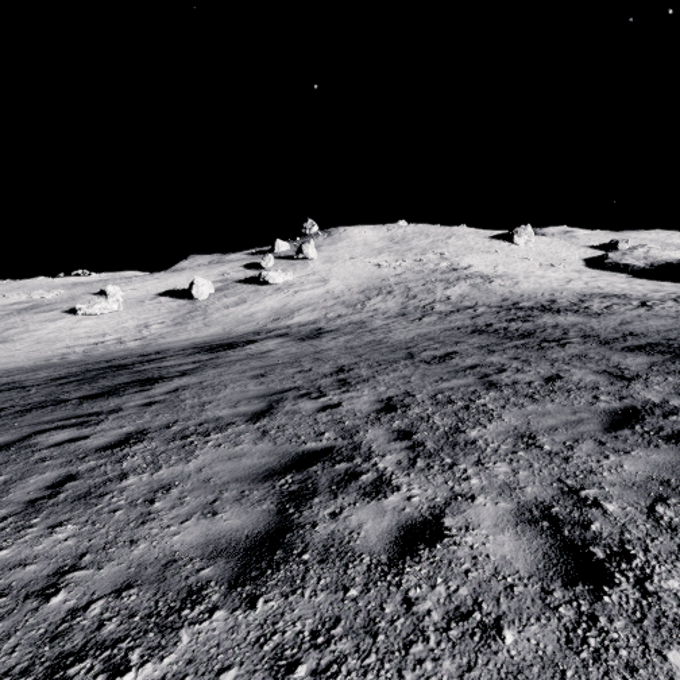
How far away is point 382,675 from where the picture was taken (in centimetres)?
209

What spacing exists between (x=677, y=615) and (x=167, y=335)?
31780 millimetres

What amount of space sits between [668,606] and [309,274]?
4715 cm

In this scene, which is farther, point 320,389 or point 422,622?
point 320,389

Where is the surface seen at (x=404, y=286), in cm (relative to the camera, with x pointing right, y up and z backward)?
(562, 476, -3910)

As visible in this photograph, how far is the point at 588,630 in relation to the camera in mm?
2308

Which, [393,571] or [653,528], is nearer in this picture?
[393,571]

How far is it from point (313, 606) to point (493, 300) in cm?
2912

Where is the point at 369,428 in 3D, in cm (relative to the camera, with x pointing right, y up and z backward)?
(38, -122, -596)

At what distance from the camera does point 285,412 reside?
7.20 m

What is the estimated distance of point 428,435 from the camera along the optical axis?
5.50 m

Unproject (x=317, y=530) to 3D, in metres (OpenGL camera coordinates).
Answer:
(-0.19, -1.52, -3.42)

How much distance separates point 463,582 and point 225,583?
5.07 feet

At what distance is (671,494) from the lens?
3.66m

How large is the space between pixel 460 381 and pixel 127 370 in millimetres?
12239

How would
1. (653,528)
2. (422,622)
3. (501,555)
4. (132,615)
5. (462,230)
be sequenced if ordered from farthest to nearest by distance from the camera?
(462,230)
(653,528)
(501,555)
(132,615)
(422,622)

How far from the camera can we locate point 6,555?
131 inches

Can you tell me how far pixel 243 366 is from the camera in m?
13.3

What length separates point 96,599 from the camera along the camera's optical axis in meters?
2.74

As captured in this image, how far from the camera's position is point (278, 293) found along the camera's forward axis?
41326 millimetres

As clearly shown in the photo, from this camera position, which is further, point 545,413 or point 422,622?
point 545,413

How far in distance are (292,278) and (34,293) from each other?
27.3 meters

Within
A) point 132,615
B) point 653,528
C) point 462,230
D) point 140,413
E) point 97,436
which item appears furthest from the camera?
point 462,230
